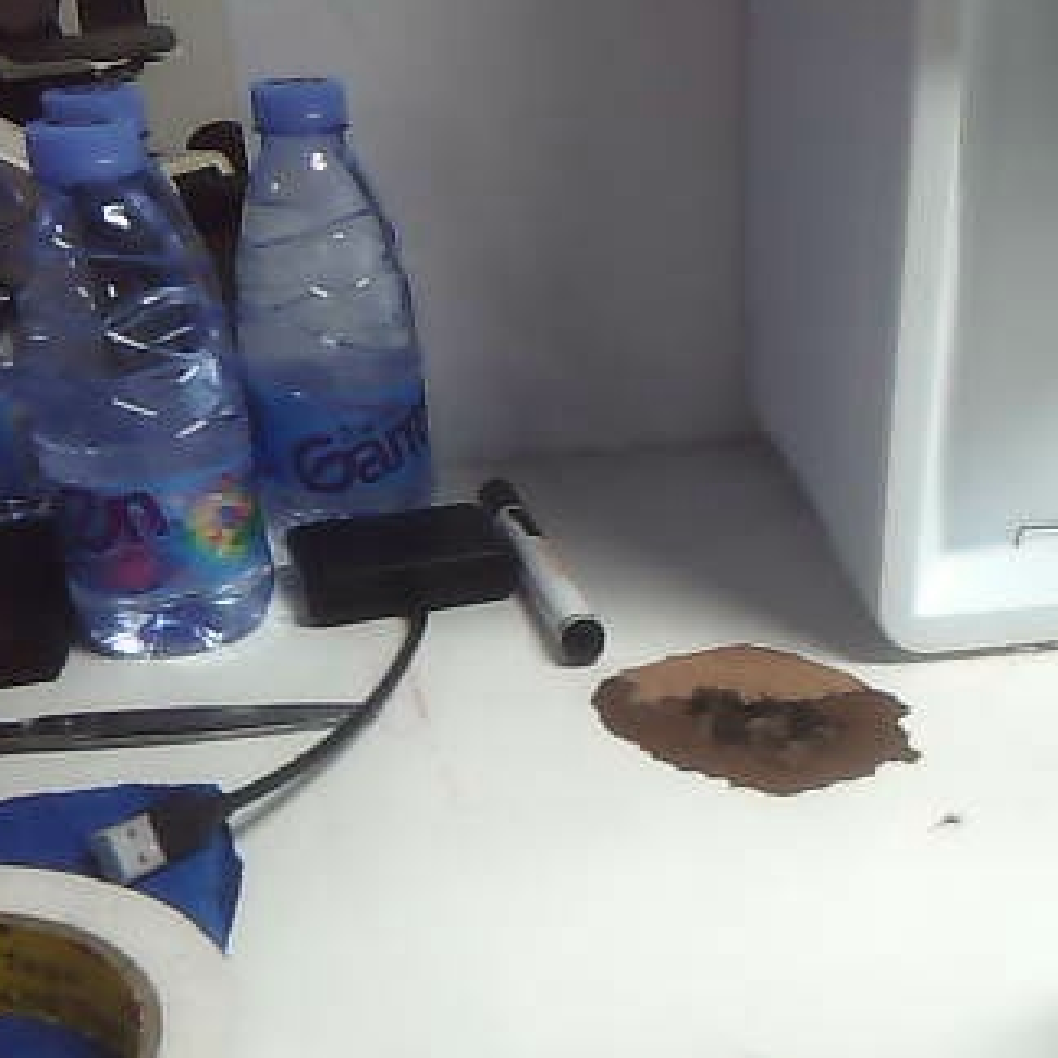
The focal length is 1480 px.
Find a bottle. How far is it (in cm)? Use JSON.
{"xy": [128, 360], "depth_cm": 47.2}
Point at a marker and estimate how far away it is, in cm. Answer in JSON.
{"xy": [566, 615], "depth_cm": 50.2}
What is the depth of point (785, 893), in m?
0.39
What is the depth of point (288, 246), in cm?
52.4
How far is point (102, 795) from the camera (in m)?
0.39
